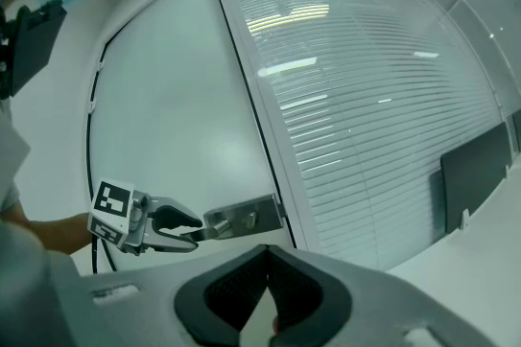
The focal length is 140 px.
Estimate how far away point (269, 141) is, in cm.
31.9
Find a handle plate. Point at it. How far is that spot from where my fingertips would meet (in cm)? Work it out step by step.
Where the fingertips would meet: pixel (262, 239), depth: about 10.7 cm
Handle plate: pixel (244, 213), depth: about 27.5 cm
Forward = object depth - fingertip depth = 27.5 - 10.7 = 16.8 cm
Right of the fingertips: about -4.6 cm
Down from the fingertips: about 3.0 cm
Distance = sqrt(forward^2 + right^2 + down^2) = sqrt(16.8^2 + (-4.6)^2 + 3.0^2) = 17.7 cm
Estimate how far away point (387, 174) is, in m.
0.30
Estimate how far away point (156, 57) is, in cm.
38.0
